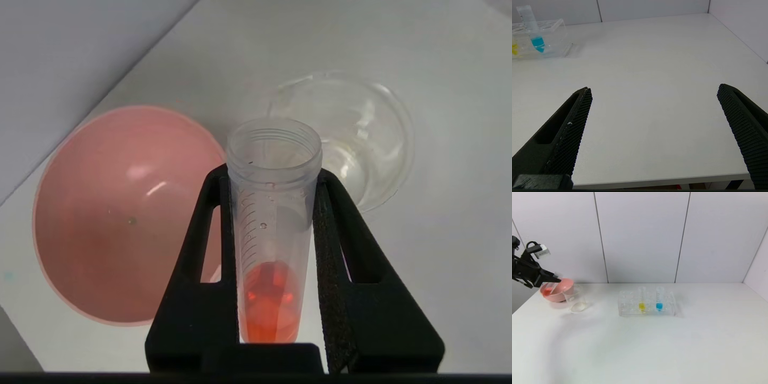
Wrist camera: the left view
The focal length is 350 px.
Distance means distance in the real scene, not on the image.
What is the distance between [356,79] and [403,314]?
0.867 ft

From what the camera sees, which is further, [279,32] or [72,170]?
[279,32]

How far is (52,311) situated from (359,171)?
0.303m

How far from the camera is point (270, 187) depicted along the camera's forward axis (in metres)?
0.111

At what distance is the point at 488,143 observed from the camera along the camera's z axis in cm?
27.6

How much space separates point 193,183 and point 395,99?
0.183 metres

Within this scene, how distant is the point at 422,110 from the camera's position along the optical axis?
0.287 meters

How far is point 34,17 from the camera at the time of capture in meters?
0.228

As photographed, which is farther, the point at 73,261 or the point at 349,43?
the point at 349,43

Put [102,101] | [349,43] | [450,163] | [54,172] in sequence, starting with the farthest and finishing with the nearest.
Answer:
[102,101] > [349,43] > [450,163] > [54,172]

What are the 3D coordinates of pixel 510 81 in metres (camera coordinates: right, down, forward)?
(0.203, -0.089, 0.281)

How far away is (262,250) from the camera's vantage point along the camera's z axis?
12.5 cm

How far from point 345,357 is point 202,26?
33.1 cm

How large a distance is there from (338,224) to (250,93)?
235mm

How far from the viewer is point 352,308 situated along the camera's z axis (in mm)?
72

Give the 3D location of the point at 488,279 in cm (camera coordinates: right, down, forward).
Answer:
(17.3, 6.5, 26.3)

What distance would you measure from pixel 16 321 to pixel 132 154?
20.0cm

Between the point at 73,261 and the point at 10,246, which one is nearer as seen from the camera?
the point at 73,261

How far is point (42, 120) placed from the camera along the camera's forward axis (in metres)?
0.295

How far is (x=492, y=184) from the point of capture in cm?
27.2

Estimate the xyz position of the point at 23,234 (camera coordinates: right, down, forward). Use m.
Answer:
(-0.225, 0.041, 0.321)

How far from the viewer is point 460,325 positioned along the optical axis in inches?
10.28

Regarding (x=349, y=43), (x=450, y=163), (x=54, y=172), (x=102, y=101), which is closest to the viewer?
(x=54, y=172)
